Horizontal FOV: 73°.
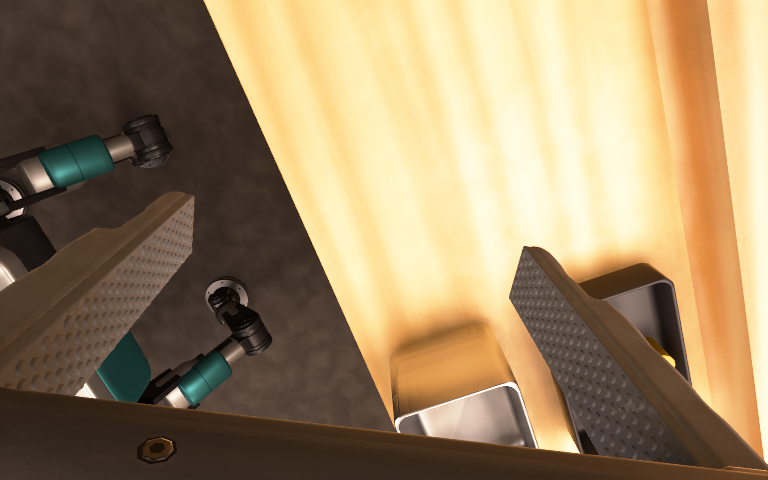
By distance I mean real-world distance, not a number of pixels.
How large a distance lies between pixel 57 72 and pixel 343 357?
0.872m

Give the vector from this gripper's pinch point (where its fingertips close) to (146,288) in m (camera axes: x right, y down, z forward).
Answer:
(-0.062, 0.011, -0.051)

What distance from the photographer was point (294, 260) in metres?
1.204

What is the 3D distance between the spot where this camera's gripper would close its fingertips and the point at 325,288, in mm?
1038

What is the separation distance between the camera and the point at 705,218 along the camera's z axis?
404 mm

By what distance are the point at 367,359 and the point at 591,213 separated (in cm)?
21.5

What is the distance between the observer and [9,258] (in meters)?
0.504

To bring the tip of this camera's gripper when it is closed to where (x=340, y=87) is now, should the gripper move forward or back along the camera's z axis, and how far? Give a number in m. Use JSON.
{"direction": "forward", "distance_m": 0.153}

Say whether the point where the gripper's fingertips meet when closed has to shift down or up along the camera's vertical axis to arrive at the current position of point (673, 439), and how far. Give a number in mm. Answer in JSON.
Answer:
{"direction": "down", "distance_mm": 38}

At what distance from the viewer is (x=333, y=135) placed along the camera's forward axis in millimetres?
373

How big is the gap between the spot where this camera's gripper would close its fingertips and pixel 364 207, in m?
0.187

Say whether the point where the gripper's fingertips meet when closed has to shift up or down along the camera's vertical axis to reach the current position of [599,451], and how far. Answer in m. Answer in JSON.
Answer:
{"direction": "down", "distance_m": 0.051}

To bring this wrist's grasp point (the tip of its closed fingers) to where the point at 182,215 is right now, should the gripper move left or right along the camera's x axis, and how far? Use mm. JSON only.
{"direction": "left", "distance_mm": 61}

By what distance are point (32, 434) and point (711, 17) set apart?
35.4 centimetres

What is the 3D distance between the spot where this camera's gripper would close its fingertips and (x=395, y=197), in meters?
0.187

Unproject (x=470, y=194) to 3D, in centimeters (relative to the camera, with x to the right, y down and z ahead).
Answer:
(6.5, -3.4, 39.2)

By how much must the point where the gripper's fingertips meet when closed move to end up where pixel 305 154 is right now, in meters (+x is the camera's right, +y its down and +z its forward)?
(-0.047, -0.065, 0.169)

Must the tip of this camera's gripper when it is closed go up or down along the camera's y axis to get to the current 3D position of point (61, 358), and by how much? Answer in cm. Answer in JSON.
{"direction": "down", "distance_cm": 2.2}

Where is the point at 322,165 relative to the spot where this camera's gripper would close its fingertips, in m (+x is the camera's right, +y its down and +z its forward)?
(-0.035, -0.058, 0.172)

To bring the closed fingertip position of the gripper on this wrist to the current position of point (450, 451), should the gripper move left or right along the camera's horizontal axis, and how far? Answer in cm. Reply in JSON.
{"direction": "right", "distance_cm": 1.9}
